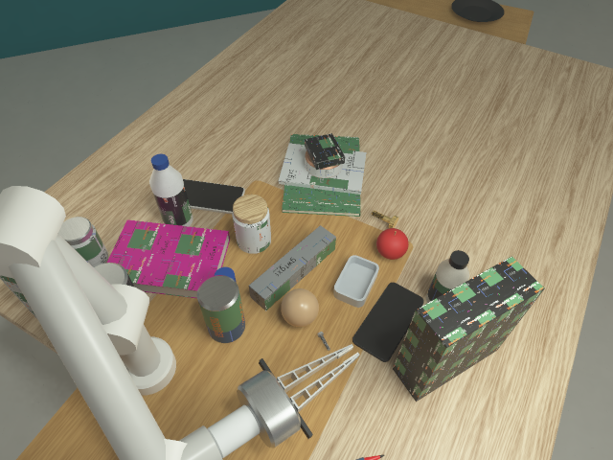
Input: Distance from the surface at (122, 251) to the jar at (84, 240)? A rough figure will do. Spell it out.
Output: eight centimetres
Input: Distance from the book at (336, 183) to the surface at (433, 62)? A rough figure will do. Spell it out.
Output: fifty-nine centimetres
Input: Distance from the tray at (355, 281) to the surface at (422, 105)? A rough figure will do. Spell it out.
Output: fifty-nine centimetres
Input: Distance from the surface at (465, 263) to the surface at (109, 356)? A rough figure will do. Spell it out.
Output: fifty-four centimetres
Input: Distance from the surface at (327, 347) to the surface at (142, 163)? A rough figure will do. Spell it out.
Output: sixty-two centimetres
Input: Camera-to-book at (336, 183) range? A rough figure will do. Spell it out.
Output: one hundred four centimetres
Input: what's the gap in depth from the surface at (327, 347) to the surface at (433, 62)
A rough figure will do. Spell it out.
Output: fifty-six centimetres
